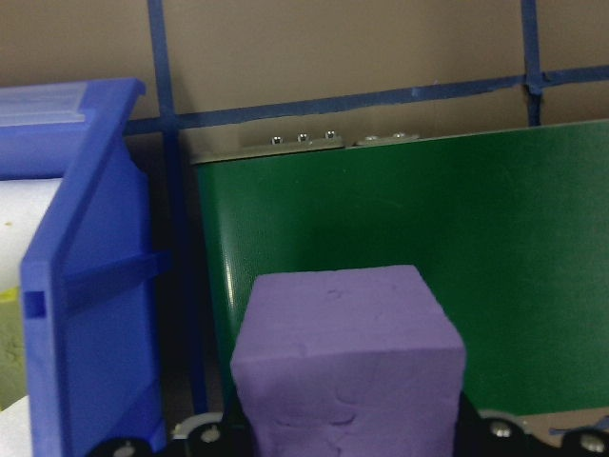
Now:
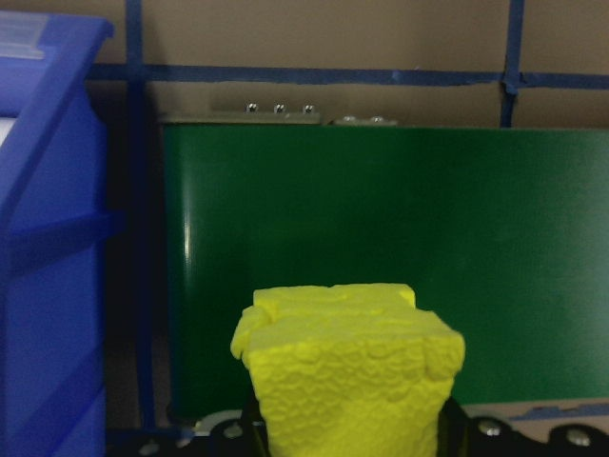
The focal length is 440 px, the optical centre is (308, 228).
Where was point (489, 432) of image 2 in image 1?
on the gripper
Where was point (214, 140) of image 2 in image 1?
moved
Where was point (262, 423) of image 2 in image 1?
on the gripper
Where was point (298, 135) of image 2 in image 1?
moved
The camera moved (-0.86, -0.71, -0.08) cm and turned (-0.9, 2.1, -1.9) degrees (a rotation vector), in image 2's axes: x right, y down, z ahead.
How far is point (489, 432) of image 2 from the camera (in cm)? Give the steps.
In image 1: it moves with the camera, so can't triangulate
Estimated depth ≈ 10.5 cm
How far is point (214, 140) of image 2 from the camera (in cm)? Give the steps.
In image 1: it moved, so can't triangulate
Estimated depth ≈ 20.0 cm
